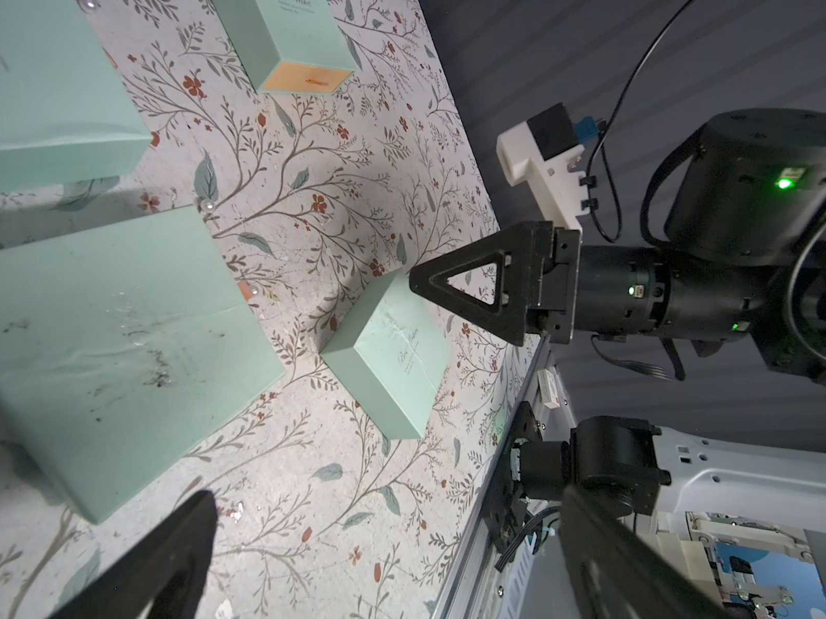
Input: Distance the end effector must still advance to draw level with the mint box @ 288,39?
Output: Something like 9.4 inches.
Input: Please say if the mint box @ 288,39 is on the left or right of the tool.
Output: My answer: left.
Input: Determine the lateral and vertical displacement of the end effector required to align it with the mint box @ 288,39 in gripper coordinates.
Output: Shift 2.7 inches left and 5.4 inches up.
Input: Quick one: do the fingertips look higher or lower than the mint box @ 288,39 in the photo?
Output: The fingertips are lower in the photo.
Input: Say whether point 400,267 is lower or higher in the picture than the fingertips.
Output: In the picture, point 400,267 appears higher than the fingertips.
